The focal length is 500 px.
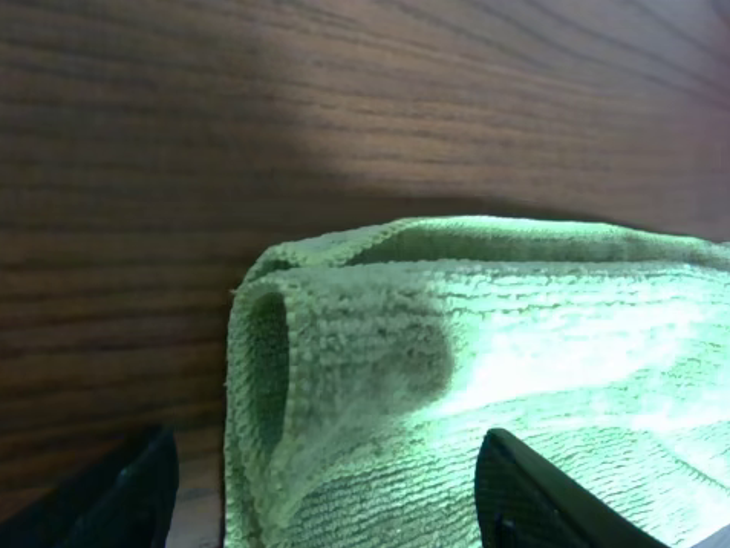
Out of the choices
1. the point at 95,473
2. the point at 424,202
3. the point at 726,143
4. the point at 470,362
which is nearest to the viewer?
the point at 95,473

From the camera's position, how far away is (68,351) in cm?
8.9

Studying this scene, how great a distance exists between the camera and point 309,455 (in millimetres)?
94

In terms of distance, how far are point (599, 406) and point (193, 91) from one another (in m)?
0.153

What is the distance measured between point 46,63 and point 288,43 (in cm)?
5.6

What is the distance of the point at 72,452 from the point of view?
88mm

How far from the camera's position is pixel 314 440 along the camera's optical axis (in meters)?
0.092

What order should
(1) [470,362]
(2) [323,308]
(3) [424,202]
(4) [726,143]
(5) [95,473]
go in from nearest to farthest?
(5) [95,473] < (2) [323,308] < (1) [470,362] < (3) [424,202] < (4) [726,143]

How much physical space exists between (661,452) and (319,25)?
0.621ft

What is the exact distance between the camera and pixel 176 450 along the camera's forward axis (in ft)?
0.317

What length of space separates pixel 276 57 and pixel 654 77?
20.3 cm

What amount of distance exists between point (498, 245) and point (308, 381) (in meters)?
0.088

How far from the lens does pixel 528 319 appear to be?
0.409ft

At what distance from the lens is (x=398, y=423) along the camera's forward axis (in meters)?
0.111

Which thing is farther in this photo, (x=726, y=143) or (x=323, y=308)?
(x=726, y=143)

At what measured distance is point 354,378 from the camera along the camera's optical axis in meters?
0.093

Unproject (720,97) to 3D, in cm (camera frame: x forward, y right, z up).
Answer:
(28.9, 19.4, 9.7)

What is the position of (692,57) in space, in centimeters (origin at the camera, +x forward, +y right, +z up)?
(27.2, 17.0, 11.3)

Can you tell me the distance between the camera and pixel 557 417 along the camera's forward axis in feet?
0.515

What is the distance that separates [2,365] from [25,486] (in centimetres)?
2.2

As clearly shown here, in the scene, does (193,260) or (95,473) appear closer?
(95,473)

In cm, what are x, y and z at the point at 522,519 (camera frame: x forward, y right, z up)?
(7.7, 2.4, -3.7)
